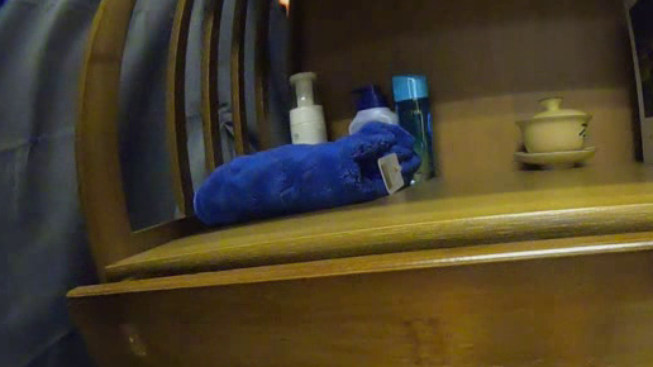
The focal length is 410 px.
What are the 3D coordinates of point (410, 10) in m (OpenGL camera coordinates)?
(0.088, 0.287, -0.547)

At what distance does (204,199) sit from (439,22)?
39.5 cm

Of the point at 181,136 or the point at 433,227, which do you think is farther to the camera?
the point at 181,136

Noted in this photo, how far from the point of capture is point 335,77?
59.2 centimetres

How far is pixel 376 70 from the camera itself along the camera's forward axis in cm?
56.7

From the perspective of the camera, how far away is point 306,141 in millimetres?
547

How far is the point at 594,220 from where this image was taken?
13.4 centimetres

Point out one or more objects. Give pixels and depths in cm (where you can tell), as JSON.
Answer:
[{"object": "counter", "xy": [570, 206]}, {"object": "drawer", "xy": [494, 339], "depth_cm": 12.3}, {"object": "blue-capped bottle", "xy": [371, 106], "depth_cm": 51.4}, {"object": "white pump bottle", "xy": [305, 109], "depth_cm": 55.1}, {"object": "rolled blue towel", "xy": [304, 175], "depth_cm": 32.5}, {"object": "small lidded tea cup", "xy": [553, 130], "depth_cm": 38.0}]

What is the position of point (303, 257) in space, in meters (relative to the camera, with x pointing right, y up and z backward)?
(-0.012, -0.039, -0.196)

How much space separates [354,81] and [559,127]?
0.30 m

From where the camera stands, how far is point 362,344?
145 millimetres

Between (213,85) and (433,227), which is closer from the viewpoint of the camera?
(433,227)

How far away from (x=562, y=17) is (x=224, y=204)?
47.9 centimetres

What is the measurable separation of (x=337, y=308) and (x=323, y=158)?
0.613 ft

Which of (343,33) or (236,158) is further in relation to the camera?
(343,33)

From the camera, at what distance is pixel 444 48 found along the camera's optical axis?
0.53 meters

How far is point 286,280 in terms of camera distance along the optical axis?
6.17 inches

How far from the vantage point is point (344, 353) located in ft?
0.49
